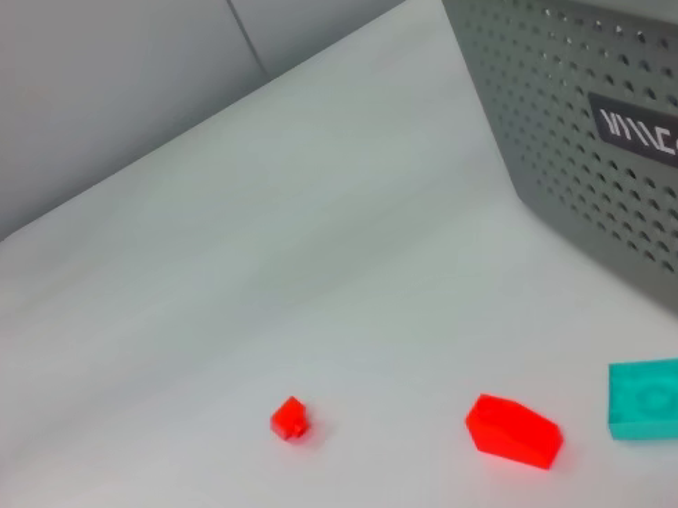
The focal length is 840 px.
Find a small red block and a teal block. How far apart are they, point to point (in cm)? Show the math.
Small red block: at (289, 417), depth ~ 38.9 cm
Teal block: at (651, 399), depth ~ 31.5 cm
Gap across the image ~ 13.6 cm
Depth gap = 38.9 - 31.5 = 7.4 cm
Distance = sqrt(gap across the image**2 + depth gap**2) = sqrt(13.6**2 + 7.4**2) = 15.5 cm
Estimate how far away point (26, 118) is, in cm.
73.6
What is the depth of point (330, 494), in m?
0.36
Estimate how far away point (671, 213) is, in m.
0.31
